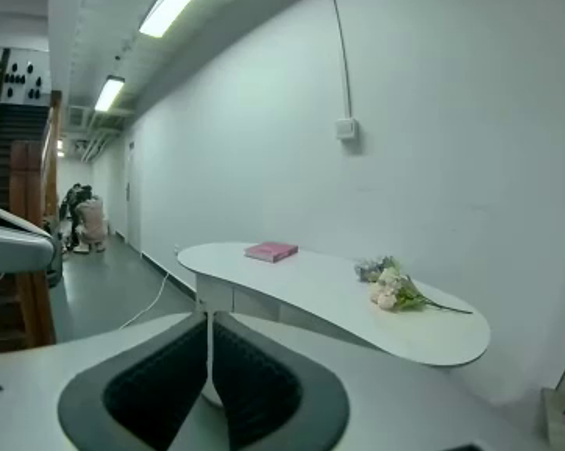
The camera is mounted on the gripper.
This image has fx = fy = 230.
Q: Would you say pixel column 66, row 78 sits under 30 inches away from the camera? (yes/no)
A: No
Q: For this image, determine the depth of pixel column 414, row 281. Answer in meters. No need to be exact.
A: 0.88 meters
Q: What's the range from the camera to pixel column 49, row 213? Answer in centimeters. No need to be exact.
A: 185 centimeters
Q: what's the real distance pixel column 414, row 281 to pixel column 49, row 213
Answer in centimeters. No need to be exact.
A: 329 centimeters
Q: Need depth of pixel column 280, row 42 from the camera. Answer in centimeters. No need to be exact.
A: 120 centimeters
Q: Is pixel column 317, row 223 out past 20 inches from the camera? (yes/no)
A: Yes
